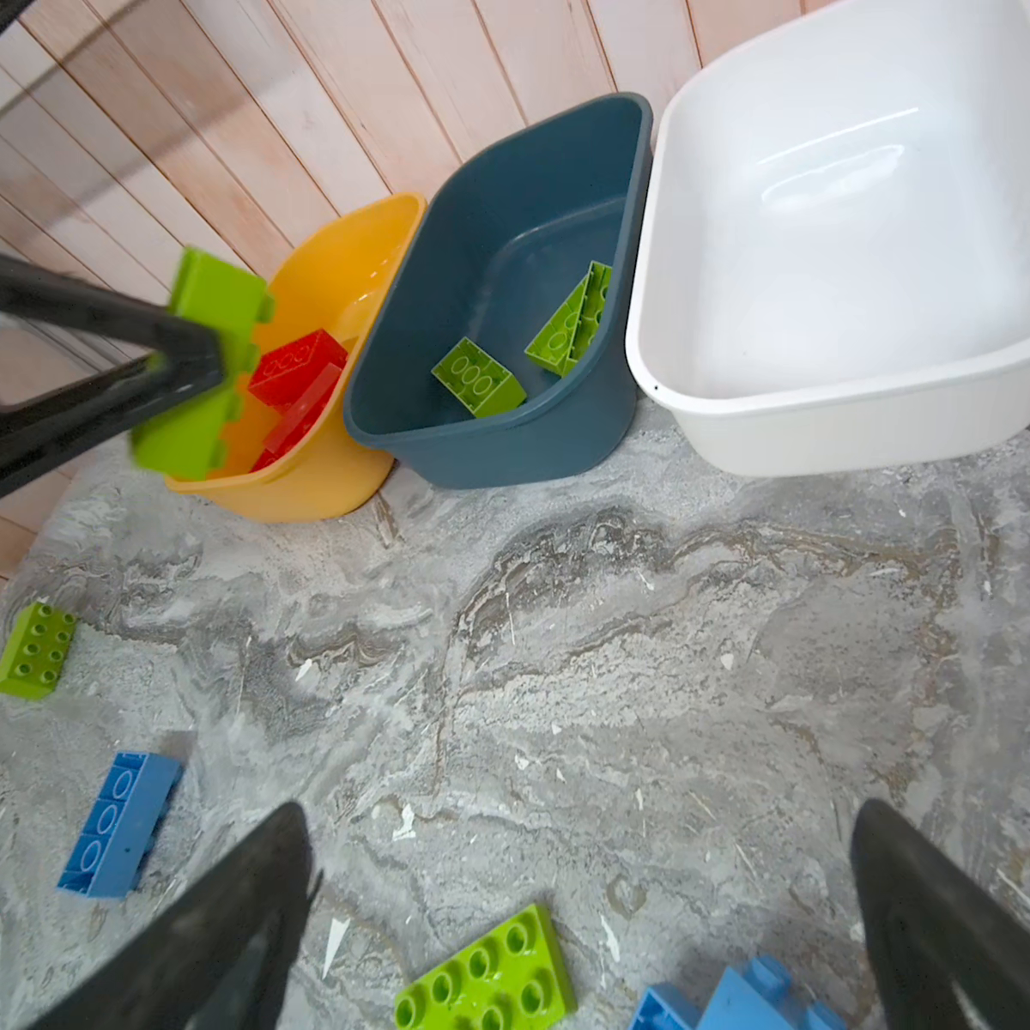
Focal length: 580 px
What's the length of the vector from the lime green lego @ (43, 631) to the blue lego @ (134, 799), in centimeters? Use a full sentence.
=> The direct distance between the lime green lego @ (43, 631) and the blue lego @ (134, 799) works out to 25.1 centimeters.
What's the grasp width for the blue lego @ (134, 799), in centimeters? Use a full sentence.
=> The physical width of the blue lego @ (134, 799) comes out to 3.8 centimeters.
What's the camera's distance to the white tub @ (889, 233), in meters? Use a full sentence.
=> Looking through the camera, the white tub @ (889, 233) is about 0.298 meters away.
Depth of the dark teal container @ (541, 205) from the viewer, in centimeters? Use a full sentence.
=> The z-distance from the camera to the dark teal container @ (541, 205) is 43.1 centimeters.
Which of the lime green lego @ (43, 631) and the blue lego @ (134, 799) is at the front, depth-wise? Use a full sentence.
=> In the comparison between the lime green lego @ (43, 631) and the blue lego @ (134, 799), the closer to the camera is the blue lego.
